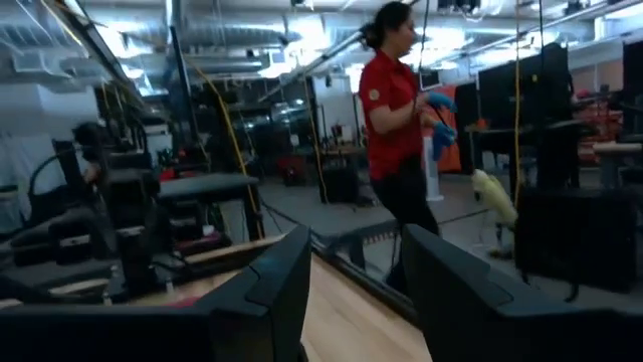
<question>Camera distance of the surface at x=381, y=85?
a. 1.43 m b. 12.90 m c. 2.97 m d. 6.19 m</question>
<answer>a.</answer>
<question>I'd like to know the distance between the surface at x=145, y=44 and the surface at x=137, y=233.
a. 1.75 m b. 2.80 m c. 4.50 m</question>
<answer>c.</answer>
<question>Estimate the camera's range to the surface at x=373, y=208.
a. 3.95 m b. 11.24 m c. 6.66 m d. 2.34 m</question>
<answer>a.</answer>
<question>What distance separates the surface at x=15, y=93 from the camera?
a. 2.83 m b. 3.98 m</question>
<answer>b.</answer>
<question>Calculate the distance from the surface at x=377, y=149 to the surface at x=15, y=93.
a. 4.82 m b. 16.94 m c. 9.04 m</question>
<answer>a.</answer>
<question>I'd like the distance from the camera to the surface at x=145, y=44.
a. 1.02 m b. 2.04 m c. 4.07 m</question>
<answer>c.</answer>
